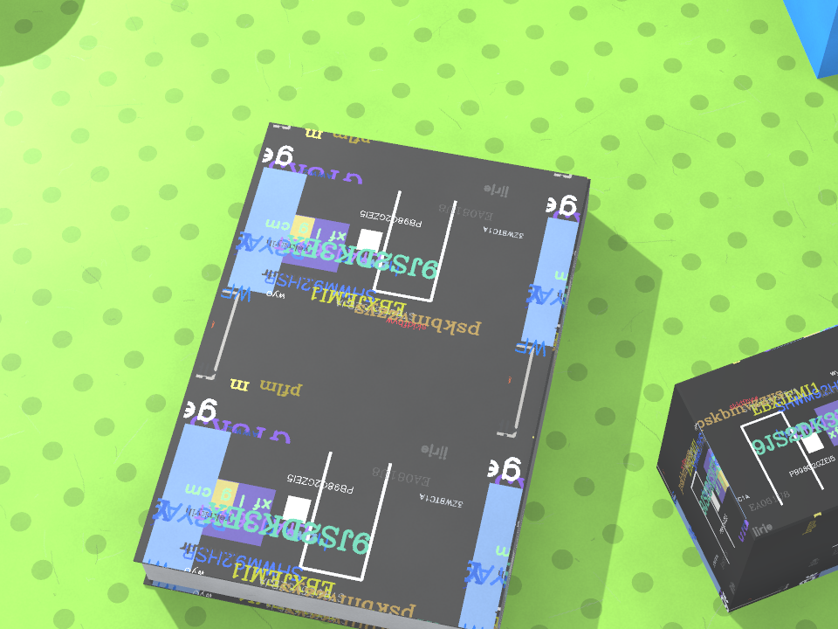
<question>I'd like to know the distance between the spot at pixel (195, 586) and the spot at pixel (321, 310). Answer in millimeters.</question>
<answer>116 mm.</answer>
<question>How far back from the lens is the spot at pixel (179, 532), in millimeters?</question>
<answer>685 mm.</answer>
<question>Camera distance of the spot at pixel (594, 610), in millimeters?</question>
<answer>693 mm.</answer>
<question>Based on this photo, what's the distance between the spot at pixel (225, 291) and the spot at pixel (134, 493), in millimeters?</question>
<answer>86 mm.</answer>
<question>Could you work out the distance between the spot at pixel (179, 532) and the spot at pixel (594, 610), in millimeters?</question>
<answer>155 mm.</answer>
